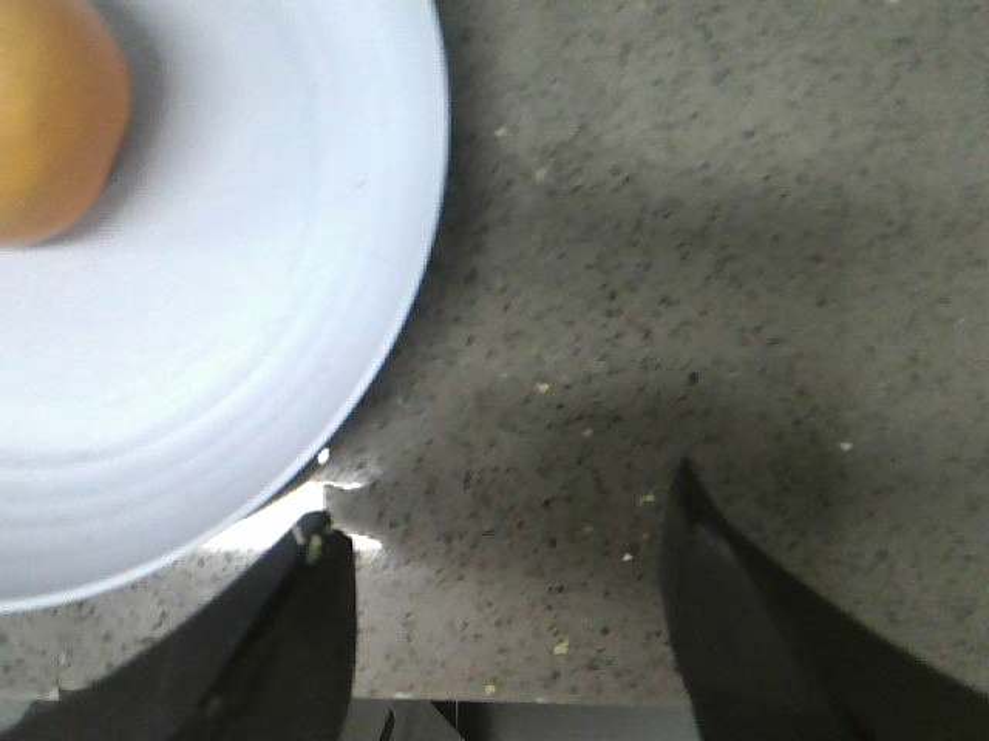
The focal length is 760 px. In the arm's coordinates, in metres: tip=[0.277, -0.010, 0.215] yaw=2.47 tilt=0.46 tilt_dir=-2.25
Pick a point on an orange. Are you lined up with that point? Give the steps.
Orange: pixel (64, 68)
Going straight down, the gripper lands at: (506, 502)
Error right in the picture ~ -0.100 m
Error up in the picture ~ 0.107 m
Picture right, in the arm's axes = (cos(yaw), sin(yaw)) = (cos(2.47), sin(2.47)) = (-0.783, 0.622)
Picture up, in the arm's axes = (-sin(yaw), cos(yaw)) = (-0.622, -0.783)
Move = error right * picture right + error up * picture up = -0.100 * (-0.783, 0.622) + 0.107 * (-0.622, -0.783) = (0.012, -0.146) m
Target = tip + move = (0.277, -0.010) + (0.012, -0.146) = (0.289, -0.156) m
Distance to move = sqrt(0.012**2 + (-0.146)**2) = 0.146 m
Lined up (within 0.02 m)? 0.146 >= 0.02, so no
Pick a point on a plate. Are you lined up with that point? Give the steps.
Plate: pixel (190, 338)
Going straight down, the gripper lands at: (506, 502)
Error right in the picture ~ -0.087 m
Error up in the picture ~ 0.048 m
Picture right, in the arm's axes = (cos(yaw), sin(yaw)) = (cos(2.47), sin(2.47)) = (-0.783, 0.622)
Picture up, in the arm's axes = (-sin(yaw), cos(yaw)) = (-0.622, -0.783)
Move = error right * picture right + error up * picture up = -0.087 * (-0.783, 0.622) + 0.048 * (-0.622, -0.783) = (0.038, -0.092) m
Target = tip + move = (0.277, -0.010) + (0.038, -0.092) = (0.315, -0.102) m
Distance to move = sqrt(0.038**2 + (-0.092)**2) = 0.100 m
Lined up (within 0.02 m)? 0.100 >= 0.02, so no
